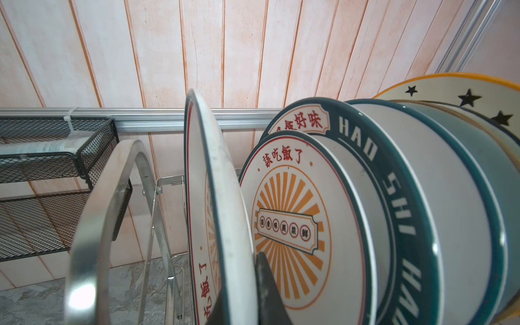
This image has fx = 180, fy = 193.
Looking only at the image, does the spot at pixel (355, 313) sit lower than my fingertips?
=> Yes
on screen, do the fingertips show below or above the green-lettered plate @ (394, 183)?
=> Below
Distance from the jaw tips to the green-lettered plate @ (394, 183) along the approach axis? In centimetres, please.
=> 1.5cm
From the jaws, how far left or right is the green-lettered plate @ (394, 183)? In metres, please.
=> Right 0.072m
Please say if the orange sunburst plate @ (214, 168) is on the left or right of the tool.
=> Left
